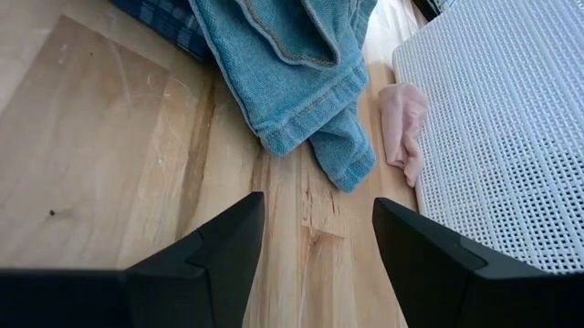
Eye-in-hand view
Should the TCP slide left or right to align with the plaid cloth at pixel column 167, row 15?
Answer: left
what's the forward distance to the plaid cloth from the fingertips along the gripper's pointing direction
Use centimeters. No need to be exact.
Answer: 6 cm
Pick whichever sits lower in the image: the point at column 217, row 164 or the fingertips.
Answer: the fingertips
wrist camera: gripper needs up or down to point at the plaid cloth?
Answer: up
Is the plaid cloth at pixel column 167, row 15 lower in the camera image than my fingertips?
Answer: no
